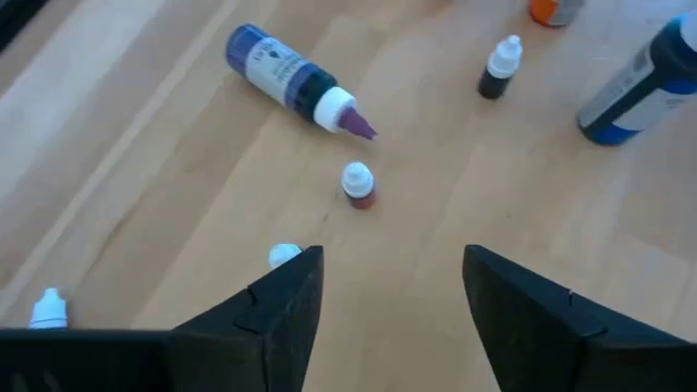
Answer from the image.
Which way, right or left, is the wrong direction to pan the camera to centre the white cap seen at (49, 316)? Right
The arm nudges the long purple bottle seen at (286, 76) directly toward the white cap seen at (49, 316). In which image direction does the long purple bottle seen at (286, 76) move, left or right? Left
